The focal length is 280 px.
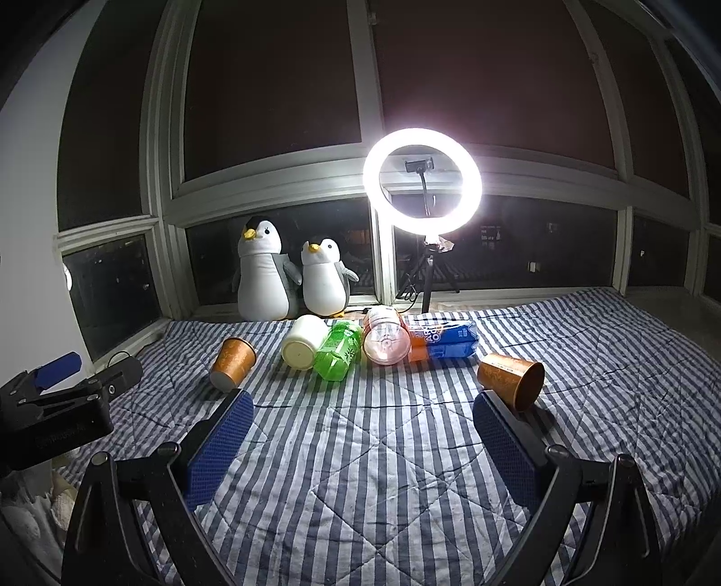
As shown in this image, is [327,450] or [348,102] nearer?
[327,450]

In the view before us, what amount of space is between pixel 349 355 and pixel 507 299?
0.582 meters

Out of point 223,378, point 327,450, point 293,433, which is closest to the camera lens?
point 327,450

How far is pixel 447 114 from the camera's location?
62.0 centimetres

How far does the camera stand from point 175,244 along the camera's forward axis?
797mm

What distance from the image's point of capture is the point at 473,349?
473 mm

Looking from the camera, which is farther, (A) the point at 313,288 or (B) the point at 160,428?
(A) the point at 313,288

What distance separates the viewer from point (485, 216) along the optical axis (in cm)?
74.0

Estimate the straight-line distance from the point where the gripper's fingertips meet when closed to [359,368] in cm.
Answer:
37.7

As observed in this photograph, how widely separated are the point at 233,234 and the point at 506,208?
34.37 inches

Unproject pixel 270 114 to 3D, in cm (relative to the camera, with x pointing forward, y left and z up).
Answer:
(64.2, 27.4, 58.8)

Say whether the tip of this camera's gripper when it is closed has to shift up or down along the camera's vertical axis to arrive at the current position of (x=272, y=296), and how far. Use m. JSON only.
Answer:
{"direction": "up", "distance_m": 0.078}

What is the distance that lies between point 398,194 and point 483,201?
266 millimetres

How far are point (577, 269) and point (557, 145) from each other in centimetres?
43.6

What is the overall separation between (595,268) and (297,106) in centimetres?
114.7

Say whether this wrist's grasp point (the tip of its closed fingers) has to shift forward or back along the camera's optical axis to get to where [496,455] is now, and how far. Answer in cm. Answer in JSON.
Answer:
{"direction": "back", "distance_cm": 4.3}

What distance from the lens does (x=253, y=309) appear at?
0.729m

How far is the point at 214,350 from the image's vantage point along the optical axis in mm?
601

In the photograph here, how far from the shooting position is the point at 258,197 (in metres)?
0.717

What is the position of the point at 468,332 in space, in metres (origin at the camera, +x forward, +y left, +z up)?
(0.469, -0.189, -0.036)

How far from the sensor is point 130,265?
67.4 centimetres

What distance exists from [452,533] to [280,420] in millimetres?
281

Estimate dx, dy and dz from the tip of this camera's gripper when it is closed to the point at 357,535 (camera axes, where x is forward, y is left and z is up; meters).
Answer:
(0.075, 0.006, -0.178)

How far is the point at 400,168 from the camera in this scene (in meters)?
0.648

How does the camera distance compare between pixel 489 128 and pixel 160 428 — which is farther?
pixel 489 128

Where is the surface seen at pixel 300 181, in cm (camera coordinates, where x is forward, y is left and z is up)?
(69.4, 16.9, 35.9)

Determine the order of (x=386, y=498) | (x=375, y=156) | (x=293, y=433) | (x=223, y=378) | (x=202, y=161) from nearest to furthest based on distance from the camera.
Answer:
(x=386, y=498)
(x=293, y=433)
(x=223, y=378)
(x=375, y=156)
(x=202, y=161)
